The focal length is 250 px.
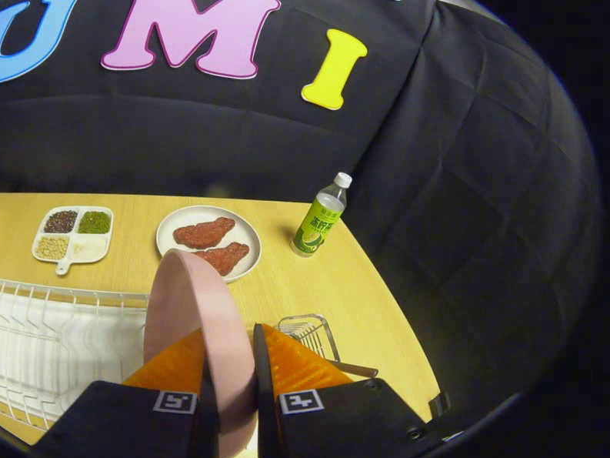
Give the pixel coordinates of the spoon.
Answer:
[353, 370]

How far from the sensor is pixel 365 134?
82.3 centimetres

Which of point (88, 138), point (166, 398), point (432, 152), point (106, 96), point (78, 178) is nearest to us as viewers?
point (166, 398)

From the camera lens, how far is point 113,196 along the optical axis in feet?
1.391

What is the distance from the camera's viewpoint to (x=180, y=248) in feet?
1.329

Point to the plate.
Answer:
[195, 308]

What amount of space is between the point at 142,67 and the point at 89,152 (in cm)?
24.5

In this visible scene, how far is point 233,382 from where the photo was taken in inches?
3.11

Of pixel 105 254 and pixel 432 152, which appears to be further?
pixel 432 152

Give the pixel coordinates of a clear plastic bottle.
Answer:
(320, 217)

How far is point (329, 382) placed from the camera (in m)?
0.081

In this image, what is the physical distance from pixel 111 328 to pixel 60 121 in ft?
1.556

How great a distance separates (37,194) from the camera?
309 millimetres

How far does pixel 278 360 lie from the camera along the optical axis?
0.099 metres

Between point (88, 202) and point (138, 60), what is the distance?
0.363 m

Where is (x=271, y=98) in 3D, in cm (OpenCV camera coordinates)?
(-6.1, -36.2, 53.5)

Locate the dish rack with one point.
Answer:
[41,346]

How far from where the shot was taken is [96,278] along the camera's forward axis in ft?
0.921

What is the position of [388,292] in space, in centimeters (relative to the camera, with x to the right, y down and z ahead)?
(20.5, 16.8, 55.6)

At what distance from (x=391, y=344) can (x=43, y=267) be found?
654mm

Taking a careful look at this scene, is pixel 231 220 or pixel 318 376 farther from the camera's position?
pixel 231 220
